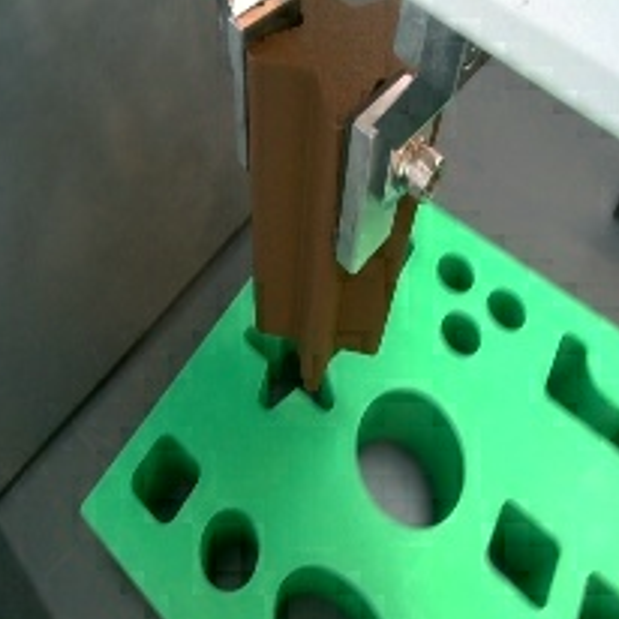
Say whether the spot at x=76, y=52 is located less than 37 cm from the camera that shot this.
yes
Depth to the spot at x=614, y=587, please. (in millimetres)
~215 mm
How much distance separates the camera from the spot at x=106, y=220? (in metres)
~0.284 m
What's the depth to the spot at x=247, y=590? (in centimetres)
~20.3 cm
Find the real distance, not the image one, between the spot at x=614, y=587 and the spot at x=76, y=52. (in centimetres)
~34.5 cm
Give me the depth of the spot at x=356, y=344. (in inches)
~7.7 in
